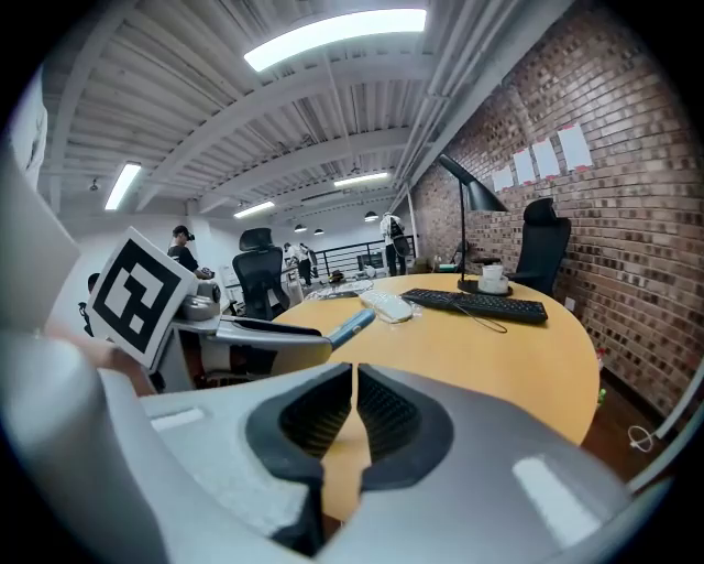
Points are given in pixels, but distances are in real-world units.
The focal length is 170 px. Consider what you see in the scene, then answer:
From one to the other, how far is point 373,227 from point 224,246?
4.40m

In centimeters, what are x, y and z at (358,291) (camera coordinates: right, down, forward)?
(1.7, 4.7, 71.8)

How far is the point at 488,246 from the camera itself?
69.66 inches

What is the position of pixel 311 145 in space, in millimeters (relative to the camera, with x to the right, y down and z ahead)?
(-797, -2535, 2577)

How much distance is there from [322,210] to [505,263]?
4.77 metres

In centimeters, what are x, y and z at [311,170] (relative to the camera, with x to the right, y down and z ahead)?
(-103.8, -271.0, 357.8)

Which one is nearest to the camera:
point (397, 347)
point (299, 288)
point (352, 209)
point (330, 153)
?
point (397, 347)

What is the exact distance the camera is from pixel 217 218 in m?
3.67

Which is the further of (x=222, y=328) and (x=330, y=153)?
(x=330, y=153)

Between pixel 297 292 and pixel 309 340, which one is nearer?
pixel 309 340

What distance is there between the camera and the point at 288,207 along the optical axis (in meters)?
4.87

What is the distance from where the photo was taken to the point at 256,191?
3786 millimetres

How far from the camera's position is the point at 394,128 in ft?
7.86

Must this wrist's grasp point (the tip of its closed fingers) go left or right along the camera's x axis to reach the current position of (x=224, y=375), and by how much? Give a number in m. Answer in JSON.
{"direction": "left", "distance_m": 0.090}

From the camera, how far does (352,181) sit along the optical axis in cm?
335.9

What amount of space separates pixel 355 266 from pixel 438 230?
2606mm

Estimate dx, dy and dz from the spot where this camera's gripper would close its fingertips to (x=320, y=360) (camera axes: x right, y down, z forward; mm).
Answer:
(-24, 21, 37)

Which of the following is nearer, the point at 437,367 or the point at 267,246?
the point at 437,367

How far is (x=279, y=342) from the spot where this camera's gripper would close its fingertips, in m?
0.05

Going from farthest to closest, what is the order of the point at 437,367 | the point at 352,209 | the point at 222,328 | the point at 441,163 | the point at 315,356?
the point at 352,209 > the point at 441,163 > the point at 437,367 > the point at 315,356 > the point at 222,328

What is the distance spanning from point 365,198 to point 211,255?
4638 millimetres

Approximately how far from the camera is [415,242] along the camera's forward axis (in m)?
4.85

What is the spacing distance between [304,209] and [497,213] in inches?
194.16

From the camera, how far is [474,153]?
1.53 metres

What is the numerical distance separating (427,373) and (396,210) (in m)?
5.55

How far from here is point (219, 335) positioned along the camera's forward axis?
9.7cm

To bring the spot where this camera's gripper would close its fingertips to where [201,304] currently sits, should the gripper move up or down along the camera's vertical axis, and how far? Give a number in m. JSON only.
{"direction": "up", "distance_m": 0.033}
